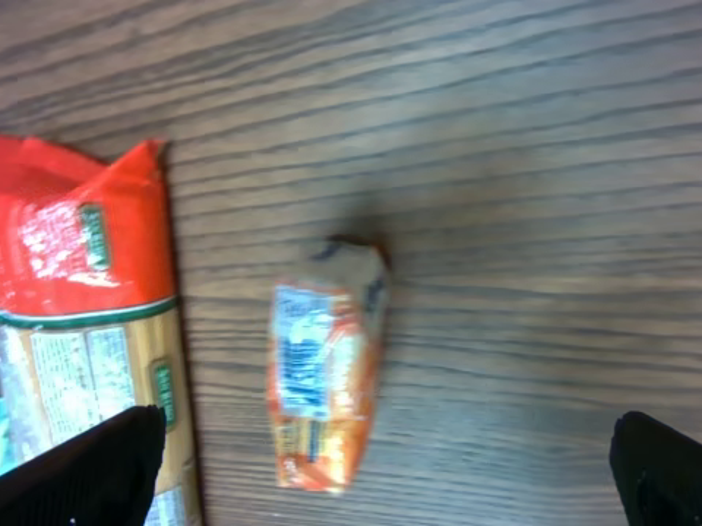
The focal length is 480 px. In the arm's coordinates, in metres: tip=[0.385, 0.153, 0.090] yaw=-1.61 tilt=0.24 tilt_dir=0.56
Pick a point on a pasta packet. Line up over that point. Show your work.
Pasta packet: pixel (65, 234)
Going straight down, the gripper lands at: (422, 294)
Offset right in the picture ≈ -0.126 m
Offset up in the picture ≈ 0.027 m
Picture right, in the arm's axes = (cos(yaw), sin(yaw)) = (cos(-1.61), sin(-1.61)) = (-0.039, -0.999)
Picture up, in the arm's axes = (-sin(yaw), cos(yaw)) = (0.999, -0.039)
Move = offset right × picture right + offset up × picture up = -0.126 × (-0.039, -0.999) + 0.027 × (0.999, -0.039) = (0.032, 0.125) m
Goal = tip + move = (0.385, 0.153) + (0.032, 0.125) = (0.417, 0.278) m
Distance to move = √(0.032² + 0.125²) = 0.129 m
Lined up to begin with (within 0.02 m)? 0.129 ≥ 0.02, so no
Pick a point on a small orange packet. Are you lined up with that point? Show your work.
Small orange packet: pixel (331, 297)
Going straight down, the gripper lands at: (422, 294)
Offset right in the picture ≈ -0.024 m
Offset up in the picture ≈ 0.013 m
Picture right, in the arm's axes = (cos(yaw), sin(yaw)) = (cos(-1.61), sin(-1.61)) = (-0.039, -0.999)
Picture up, in the arm's axes = (-sin(yaw), cos(yaw)) = (0.999, -0.039)
Move = offset right × picture right + offset up × picture up = -0.024 × (-0.039, -0.999) + 0.013 × (0.999, -0.039) = (0.014, 0.023) m
Goal = tip + move = (0.385, 0.153) + (0.014, 0.023) = (0.399, 0.176) m
Distance to move = √(0.014² + 0.023²) = 0.027 m
Lined up (within 0.02 m)? 0.027 ≥ 0.02, so no
